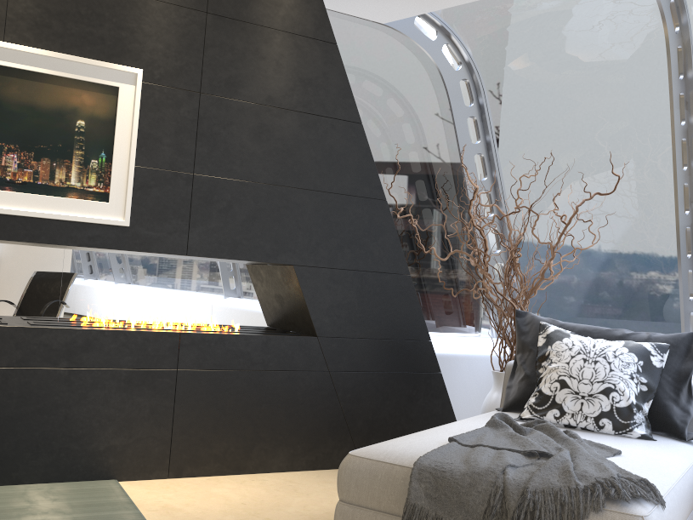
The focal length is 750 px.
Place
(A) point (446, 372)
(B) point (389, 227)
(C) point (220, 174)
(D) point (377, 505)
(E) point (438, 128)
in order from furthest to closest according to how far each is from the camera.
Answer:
(E) point (438, 128)
(A) point (446, 372)
(B) point (389, 227)
(C) point (220, 174)
(D) point (377, 505)

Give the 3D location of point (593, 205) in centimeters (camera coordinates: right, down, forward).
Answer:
(183, -40, 560)

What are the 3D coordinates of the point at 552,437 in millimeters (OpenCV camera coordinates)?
(857, 736, 3158)

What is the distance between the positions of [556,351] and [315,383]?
1.36 metres

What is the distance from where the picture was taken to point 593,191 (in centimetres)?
557

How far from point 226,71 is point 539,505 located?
273cm

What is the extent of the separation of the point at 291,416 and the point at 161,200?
1.40 metres

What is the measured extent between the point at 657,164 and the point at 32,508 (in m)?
4.38

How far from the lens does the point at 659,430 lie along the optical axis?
367 cm

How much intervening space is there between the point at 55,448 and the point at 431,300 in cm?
306

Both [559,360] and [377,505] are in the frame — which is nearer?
[377,505]

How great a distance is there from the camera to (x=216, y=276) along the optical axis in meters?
4.43

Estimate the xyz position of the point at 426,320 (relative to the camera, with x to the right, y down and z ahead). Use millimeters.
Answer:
(615, 464, 5820)

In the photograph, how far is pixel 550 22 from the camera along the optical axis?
5355 mm

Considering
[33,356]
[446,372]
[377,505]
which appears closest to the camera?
[377,505]

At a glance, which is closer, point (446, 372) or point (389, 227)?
point (389, 227)

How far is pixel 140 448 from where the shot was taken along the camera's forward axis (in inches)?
152

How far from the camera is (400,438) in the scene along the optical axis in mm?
3186

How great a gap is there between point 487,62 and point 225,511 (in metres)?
3.96

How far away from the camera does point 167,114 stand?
3914 millimetres

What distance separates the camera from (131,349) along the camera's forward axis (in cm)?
383

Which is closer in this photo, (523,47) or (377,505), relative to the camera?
(377,505)

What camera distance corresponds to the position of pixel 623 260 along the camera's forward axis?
5541 mm
